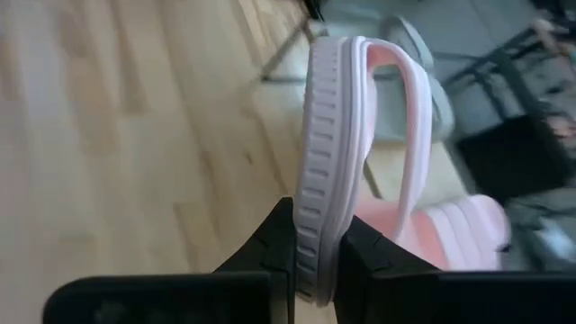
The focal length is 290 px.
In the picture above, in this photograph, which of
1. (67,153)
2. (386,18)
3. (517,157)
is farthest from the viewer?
(517,157)

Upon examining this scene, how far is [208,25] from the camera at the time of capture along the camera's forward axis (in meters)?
0.526

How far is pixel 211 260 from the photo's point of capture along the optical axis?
1.229ft

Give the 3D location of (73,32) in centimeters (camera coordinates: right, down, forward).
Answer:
(-29.3, -17.4, 39.9)

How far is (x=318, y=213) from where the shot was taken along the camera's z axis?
0.081 m

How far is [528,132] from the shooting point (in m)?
2.108

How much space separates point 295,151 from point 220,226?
7.40 inches

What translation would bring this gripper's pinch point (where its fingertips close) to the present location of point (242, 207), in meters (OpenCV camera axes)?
(-0.074, 0.050, 0.316)

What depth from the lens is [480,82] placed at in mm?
2802

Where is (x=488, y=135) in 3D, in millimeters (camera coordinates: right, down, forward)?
(1616, -193, 2331)

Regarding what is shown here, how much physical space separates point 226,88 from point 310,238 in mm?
448

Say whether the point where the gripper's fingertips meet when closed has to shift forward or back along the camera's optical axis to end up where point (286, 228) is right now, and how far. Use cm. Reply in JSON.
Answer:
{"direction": "back", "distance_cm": 3.0}

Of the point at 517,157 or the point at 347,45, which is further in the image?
the point at 517,157

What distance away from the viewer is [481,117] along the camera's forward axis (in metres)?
2.979

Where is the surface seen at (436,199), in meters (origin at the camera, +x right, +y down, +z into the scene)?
(0.214, 0.057, 0.419)

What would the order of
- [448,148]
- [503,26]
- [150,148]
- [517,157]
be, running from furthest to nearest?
[503,26] → [448,148] → [517,157] → [150,148]

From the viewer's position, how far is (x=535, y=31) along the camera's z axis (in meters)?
2.302

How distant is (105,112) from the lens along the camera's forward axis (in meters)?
0.380

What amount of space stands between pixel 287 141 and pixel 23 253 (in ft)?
1.208

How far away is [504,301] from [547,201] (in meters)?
3.441

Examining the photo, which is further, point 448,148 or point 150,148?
point 448,148

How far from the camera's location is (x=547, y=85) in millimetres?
2385

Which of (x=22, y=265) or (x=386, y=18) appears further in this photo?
(x=386, y=18)

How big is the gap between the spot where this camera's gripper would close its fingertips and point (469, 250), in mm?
296

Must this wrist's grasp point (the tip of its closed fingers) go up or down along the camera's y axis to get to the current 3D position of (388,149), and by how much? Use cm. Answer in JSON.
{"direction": "up", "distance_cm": 3.2}

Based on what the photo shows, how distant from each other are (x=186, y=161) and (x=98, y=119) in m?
0.120
